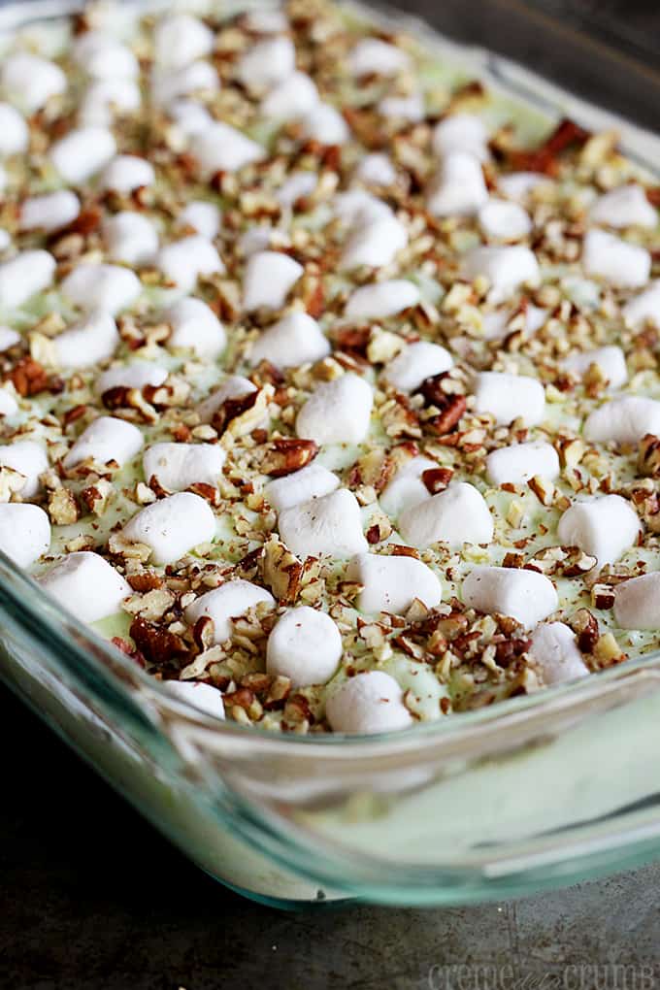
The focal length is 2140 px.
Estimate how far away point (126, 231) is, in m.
0.38
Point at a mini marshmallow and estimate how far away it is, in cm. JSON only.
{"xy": [511, 593], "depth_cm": 30.9}
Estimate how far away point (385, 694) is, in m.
0.29
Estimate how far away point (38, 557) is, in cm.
32.1
